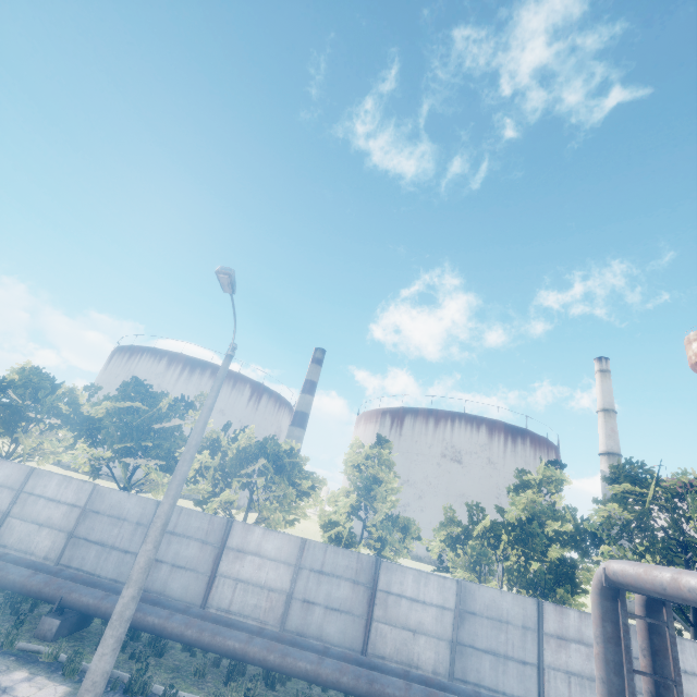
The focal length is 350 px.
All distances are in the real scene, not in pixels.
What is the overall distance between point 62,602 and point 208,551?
4.24 m

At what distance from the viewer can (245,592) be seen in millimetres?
12508

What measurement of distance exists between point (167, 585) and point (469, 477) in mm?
69573

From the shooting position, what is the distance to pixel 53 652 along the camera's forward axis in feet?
28.8

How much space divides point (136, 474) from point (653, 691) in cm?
8625

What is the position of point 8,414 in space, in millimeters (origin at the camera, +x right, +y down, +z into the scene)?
(-18997, 3678, 19453)

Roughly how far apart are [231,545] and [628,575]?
1217cm

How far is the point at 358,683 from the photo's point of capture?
9.12 metres

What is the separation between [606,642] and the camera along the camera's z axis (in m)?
8.01

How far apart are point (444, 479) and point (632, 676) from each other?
6937 centimetres

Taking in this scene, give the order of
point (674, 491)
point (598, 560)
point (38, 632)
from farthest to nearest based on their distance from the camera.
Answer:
point (598, 560) → point (674, 491) → point (38, 632)

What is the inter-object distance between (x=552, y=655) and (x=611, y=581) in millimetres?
6056

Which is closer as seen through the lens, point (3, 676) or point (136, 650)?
point (3, 676)

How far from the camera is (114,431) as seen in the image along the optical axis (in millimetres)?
15883

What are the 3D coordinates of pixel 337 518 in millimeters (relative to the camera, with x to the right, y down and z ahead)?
(-554, 8253, 16875)

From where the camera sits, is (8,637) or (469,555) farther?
(469,555)

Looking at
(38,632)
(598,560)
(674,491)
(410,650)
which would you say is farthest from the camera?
(598,560)

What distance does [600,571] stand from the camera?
8.48 meters

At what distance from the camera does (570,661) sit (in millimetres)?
11648

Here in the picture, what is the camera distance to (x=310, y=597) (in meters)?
12.4

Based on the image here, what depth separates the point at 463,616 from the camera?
12.2m

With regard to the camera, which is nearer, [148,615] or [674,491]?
[148,615]

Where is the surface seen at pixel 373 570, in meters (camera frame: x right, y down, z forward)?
(0.90, 8.14, 12.80)
